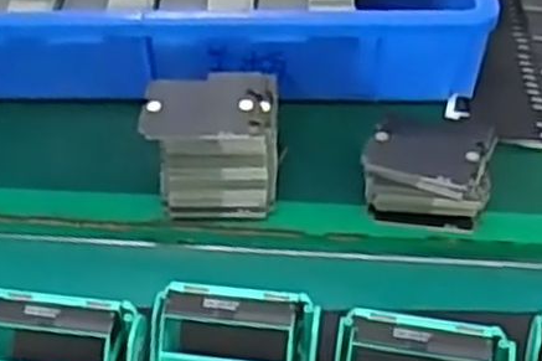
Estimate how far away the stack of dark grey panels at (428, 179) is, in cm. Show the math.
Edge pixels: (362, 172), (490, 172)
Physical size ≈ 7.6 cm
Size in the image = 490 − 362 = 128 px
Focal length ≈ 900 px
Depth = focal length × physical size / size in the image = 900 × 7.6 / 128 = 53.4 cm
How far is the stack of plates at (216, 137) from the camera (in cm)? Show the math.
Edge pixels: (212, 73), (211, 218)
Physical size ≈ 8.7 cm
Size in the image = √((212 − 211)² + (218 − 73)²) = 145 px
Depth = focal length × physical size / size in the image = 900 × 8.7 / 145 = 54.0 cm
